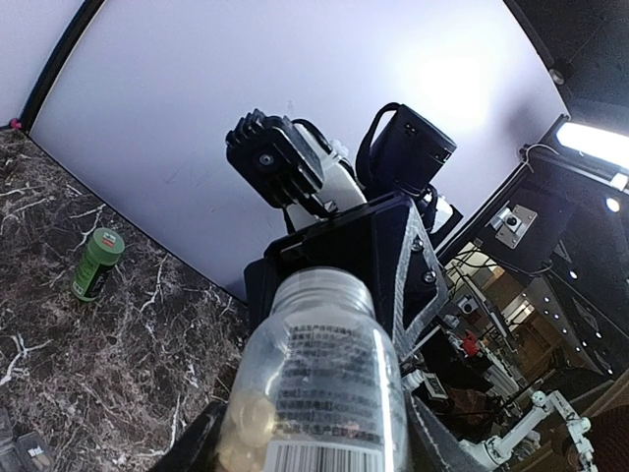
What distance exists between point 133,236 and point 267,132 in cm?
56.9

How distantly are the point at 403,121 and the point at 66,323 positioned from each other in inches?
18.27

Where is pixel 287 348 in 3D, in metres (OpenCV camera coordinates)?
(-0.005, 0.028, 0.084)

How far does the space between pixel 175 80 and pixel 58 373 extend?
1.878 ft

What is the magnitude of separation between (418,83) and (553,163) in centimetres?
35.8

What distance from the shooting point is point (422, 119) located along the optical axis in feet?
0.77

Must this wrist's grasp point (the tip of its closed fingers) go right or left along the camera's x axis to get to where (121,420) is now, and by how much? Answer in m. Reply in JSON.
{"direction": "left", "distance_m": 0.227}

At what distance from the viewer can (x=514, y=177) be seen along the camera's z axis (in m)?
0.73

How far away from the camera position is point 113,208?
0.69m

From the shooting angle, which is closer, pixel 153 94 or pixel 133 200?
pixel 153 94

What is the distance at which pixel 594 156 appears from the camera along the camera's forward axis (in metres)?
0.47

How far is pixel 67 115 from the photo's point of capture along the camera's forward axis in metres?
0.60

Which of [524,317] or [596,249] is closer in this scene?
[596,249]

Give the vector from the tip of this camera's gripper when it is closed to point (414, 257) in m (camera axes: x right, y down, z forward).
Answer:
(0.056, -0.044, 0.083)

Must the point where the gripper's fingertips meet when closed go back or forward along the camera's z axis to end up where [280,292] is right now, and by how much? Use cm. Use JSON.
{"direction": "forward", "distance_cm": 2.7}

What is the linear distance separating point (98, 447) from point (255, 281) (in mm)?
299

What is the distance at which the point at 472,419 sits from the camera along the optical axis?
3.00 metres

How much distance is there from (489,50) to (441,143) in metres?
0.61

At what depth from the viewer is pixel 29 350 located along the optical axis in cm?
29.4

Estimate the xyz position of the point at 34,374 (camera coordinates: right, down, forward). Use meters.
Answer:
(-0.313, 0.157, 0.279)

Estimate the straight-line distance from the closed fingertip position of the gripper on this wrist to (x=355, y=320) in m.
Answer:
0.03

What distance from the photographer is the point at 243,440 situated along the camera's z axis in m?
0.06

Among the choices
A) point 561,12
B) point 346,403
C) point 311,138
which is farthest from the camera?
point 561,12

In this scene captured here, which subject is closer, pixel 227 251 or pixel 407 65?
pixel 407 65

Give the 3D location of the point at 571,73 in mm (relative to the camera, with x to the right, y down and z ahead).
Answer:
(2056, -1271, 1824)

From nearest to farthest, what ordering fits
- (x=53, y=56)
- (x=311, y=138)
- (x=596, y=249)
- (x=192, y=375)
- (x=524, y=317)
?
1. (x=311, y=138)
2. (x=192, y=375)
3. (x=53, y=56)
4. (x=596, y=249)
5. (x=524, y=317)

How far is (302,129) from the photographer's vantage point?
0.597ft
